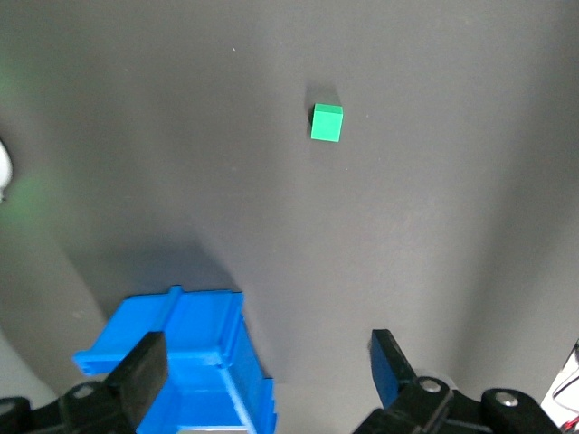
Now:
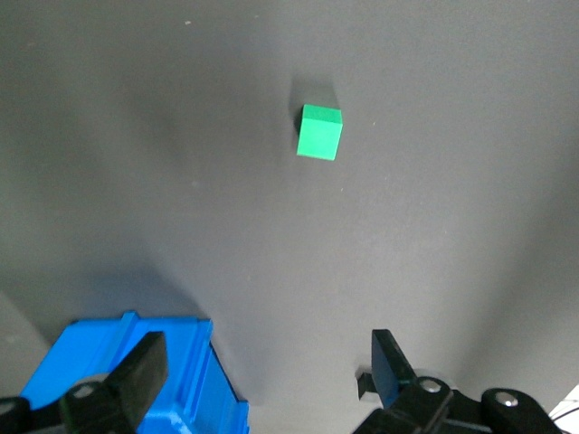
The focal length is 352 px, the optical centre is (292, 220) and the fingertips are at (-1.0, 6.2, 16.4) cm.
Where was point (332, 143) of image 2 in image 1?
[336, 129]
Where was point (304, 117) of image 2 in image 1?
[315, 111]
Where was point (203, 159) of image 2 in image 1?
[237, 148]
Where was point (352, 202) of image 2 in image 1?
[355, 180]
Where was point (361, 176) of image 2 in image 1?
[360, 157]
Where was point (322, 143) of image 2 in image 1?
[329, 129]
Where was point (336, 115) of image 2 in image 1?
[338, 109]
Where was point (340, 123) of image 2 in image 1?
[341, 113]
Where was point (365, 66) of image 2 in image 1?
[358, 73]
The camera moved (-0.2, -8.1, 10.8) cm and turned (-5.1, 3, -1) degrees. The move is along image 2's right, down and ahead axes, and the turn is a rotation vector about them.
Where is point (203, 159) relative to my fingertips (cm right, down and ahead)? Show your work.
In image 1: (237, 148)
Lens distortion: small
Corrected for the turn = (237, 148) rotated by (5.1, -3, 1) degrees = (218, 113)
Parallax in y = 113 - 159 = -46 px
Pixels from centre = 113 - 220 = -107 px
Depth = (focal length × move down - pixels from centre × move ahead) / parallax = (352 × (-8.1) - (-107) × 10.8) / (-46) = (-2851.2 - (-1155.6)) / (-46) = -1695.6 / (-46) = 36.9 cm
Right of the camera = (x - centre x) × depth / focal length = (203 - 292) × 36.9 / 352 = -9.3 cm
Down from the camera = (y - centre y) × depth / focal length = (159 - 220) × 36.9 / 352 = -6.4 cm
From the fingertips = (right, down, depth) - fingertips = (-9.3, -6.4, 36.9) - (-1.0, 6.2, 16.4) = (-8.3, -12.6, 20.5) cm
Would the fingertips close on that exact spot? no
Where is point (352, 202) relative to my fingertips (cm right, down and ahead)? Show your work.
In image 1: (355, 180)
Lens distortion: small
Corrected for the turn = (355, 180) rotated by (5.1, -3, 1) degrees = (338, 149)
Parallax in y = 149 - 202 = -53 px
Pixels from centre = 149 - 220 = -71 px
Depth = (focal length × move down - pixels from centre × move ahead) / parallax = (352 × (-8.1) - (-71) × 10.8) / (-53) = (-2851.2 - (-766.8)) / (-53) = -2084.4 / (-53) = 39.3 cm
Right of the camera = (x - centre x) × depth / focal length = (352 - 292) × 39.3 / 352 = 6.7 cm
Down from the camera = (y - centre y) × depth / focal length = (202 - 220) × 39.3 / 352 = -2.0 cm
From the fingertips = (right, down, depth) - fingertips = (6.7, -2.0, 39.3) - (-1.0, 6.2, 16.4) = (7.7, -8.2, 22.9) cm
Would the fingertips close on that exact spot? no
